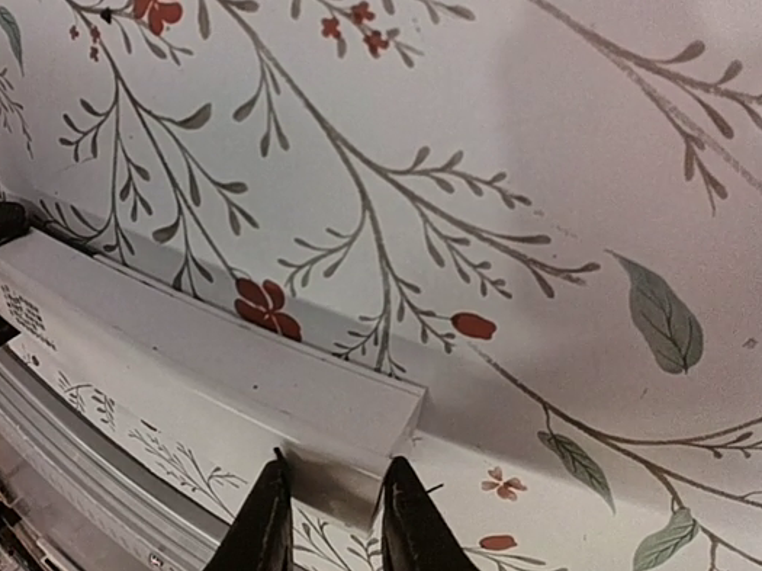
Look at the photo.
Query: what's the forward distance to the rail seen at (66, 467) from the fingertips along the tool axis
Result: Around 10.8 centimetres
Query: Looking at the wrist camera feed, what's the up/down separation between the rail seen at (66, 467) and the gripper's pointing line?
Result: Down: 16.5 centimetres
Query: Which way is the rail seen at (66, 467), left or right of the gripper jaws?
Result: Left
